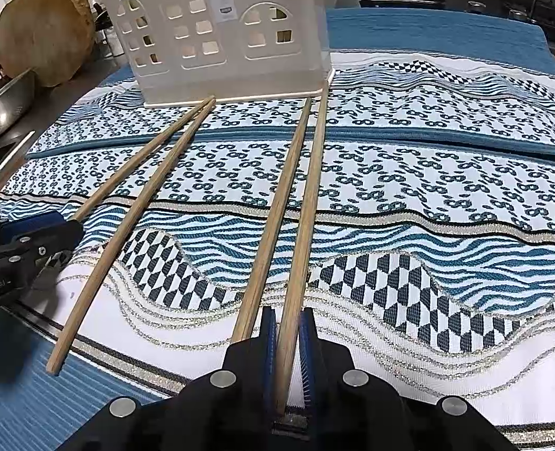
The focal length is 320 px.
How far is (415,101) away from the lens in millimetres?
213

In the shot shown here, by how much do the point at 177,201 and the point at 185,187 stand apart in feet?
0.04

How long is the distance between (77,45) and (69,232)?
0.68 metres

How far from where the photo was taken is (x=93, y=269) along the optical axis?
171mm

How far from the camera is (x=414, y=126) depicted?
0.19m

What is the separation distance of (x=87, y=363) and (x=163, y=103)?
0.814ft

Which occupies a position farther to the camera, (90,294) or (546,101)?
(546,101)

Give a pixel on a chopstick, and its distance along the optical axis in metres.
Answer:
(311, 205), 0.168 metres

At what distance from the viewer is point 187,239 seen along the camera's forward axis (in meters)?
0.17

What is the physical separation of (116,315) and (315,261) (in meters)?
0.10

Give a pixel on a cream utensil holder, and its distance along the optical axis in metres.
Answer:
(221, 32), 0.217 metres

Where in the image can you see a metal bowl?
(1, 105)

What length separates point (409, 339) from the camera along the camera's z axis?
0.373ft

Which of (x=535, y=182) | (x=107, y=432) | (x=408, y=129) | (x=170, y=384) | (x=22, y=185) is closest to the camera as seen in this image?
(x=107, y=432)

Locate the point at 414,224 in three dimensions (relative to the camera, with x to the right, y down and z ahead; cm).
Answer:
(6.6, -0.1, 14.7)

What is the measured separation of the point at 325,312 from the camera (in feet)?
0.43

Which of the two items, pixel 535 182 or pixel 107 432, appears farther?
pixel 535 182

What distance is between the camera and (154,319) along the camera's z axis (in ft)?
0.47

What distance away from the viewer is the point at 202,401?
0.220 feet

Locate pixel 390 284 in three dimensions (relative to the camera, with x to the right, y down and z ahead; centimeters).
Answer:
(4.9, 2.5, 13.1)

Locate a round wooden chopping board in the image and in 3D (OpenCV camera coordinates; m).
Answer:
[43,32], at (-0.580, -0.484, 0.533)
